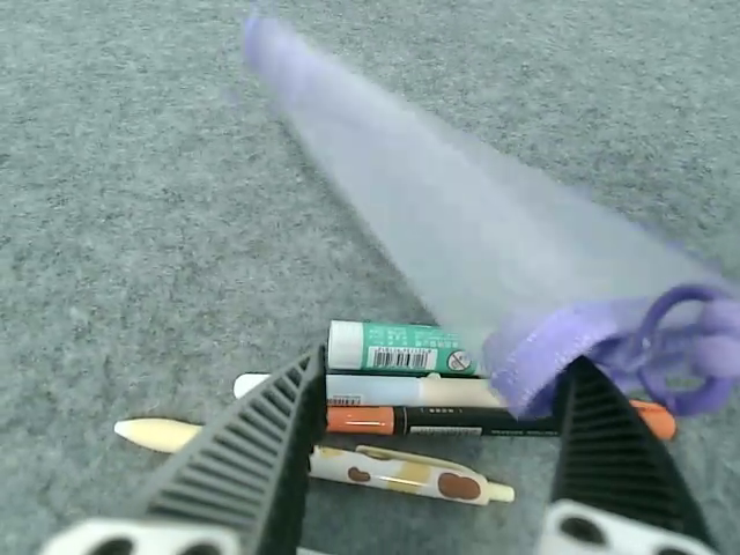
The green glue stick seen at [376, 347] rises 1.6cm from the table.
